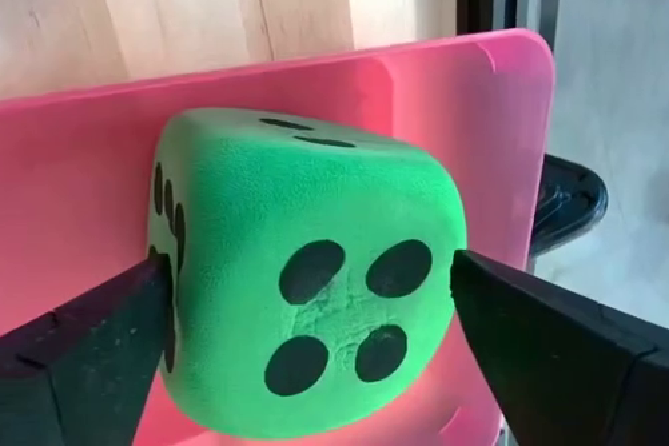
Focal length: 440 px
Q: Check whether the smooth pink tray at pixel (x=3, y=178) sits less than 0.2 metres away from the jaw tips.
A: yes
